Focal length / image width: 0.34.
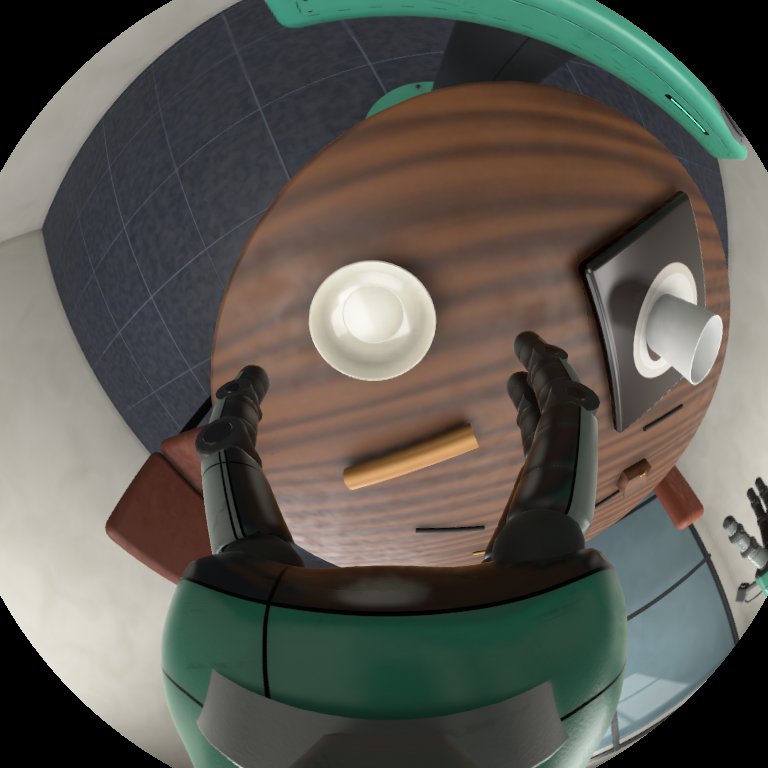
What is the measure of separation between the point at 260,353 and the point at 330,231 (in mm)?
167

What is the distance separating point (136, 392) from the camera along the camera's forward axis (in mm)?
1223

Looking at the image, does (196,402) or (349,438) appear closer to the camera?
(349,438)

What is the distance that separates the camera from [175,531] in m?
0.724

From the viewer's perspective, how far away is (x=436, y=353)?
0.299 m

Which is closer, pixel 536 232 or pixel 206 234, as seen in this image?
pixel 536 232

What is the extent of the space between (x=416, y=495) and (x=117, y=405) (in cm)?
228.7

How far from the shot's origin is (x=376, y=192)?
0.685 feet

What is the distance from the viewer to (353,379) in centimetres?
31.9

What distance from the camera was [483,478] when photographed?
1.379 feet

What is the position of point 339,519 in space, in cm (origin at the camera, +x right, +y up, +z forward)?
(-9.3, -28.2, 49.5)

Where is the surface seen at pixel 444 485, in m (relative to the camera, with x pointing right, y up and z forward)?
(0.105, -0.176, 0.428)

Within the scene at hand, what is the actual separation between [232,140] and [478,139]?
1072 millimetres

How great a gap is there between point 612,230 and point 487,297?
8.16 inches

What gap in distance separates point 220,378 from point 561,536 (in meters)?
0.388

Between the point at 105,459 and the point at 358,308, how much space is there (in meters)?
2.285

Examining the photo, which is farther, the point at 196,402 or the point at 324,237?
the point at 196,402

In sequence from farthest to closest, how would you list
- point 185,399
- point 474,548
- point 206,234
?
point 185,399 > point 206,234 > point 474,548

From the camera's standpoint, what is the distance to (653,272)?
19.4cm

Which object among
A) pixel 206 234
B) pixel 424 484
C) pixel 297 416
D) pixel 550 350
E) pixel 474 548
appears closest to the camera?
pixel 550 350

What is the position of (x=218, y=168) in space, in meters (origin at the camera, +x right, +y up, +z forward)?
(-0.658, 0.856, 0.651)

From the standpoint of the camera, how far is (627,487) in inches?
17.02

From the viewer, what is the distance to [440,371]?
312mm
